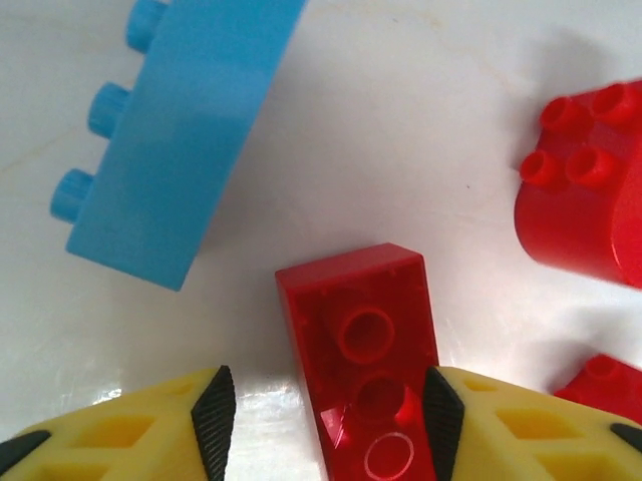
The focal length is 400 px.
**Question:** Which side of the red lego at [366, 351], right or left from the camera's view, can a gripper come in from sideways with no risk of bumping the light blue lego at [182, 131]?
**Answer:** right

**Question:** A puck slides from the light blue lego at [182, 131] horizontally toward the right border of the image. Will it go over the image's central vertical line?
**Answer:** yes

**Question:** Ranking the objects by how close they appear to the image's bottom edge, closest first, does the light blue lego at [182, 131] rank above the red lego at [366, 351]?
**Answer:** no

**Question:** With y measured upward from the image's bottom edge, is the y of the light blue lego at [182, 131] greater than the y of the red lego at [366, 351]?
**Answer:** yes

